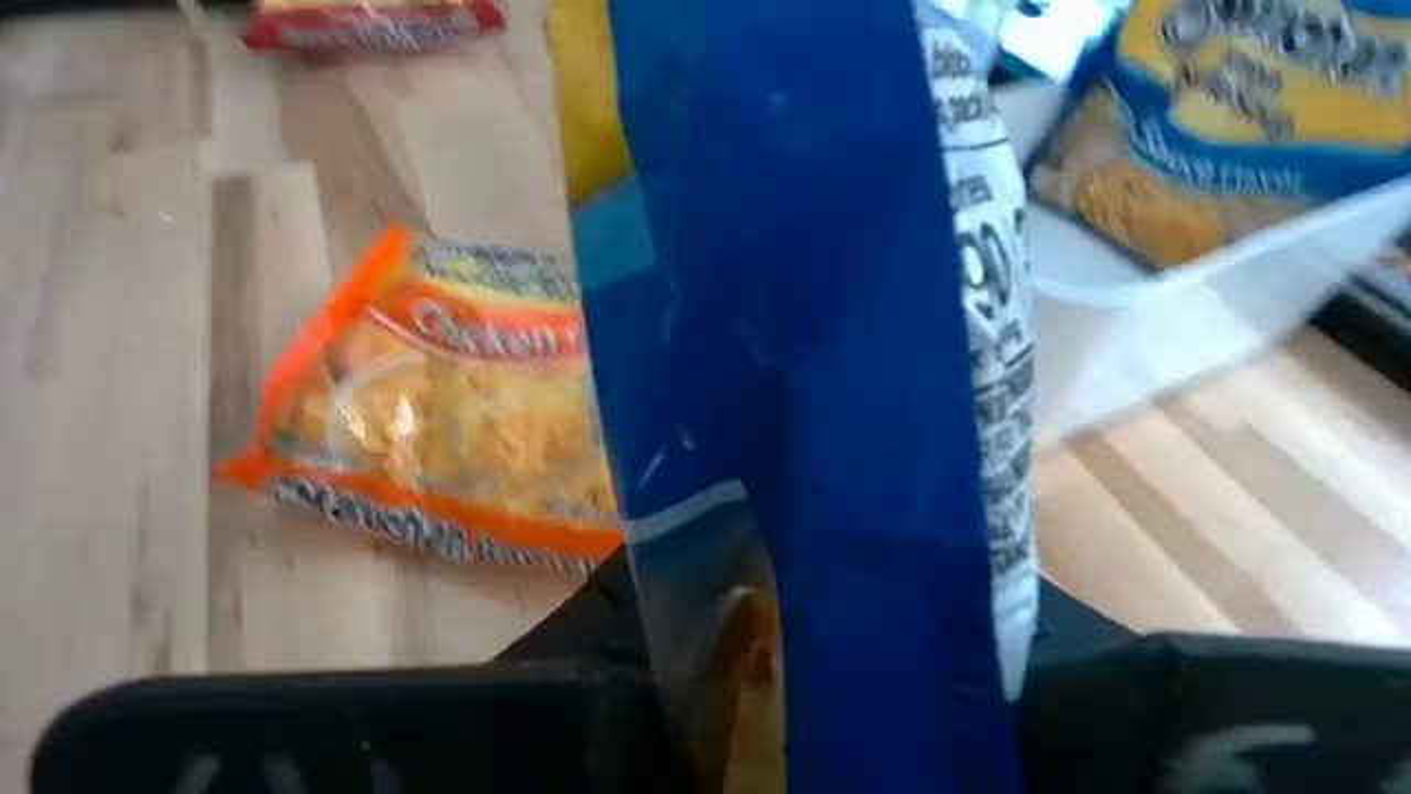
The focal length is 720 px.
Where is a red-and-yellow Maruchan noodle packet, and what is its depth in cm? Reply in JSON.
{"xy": [428, 440], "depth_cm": 20.4}
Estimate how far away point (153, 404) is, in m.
0.242
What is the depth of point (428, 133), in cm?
36.5
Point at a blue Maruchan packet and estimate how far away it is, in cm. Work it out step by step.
Pixel: (781, 307)
Edges: (598, 397), (1024, 397)
Apparent size = 1024 − 598 = 426 px
Real size ≈ 3.4 cm
Distance from the camera = focal length × real size ÷ apparent size = 720 × 3.4 ÷ 426 = 5.7 cm
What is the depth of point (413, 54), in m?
0.420
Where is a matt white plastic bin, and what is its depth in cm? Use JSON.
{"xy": [1143, 329], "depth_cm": 21.2}
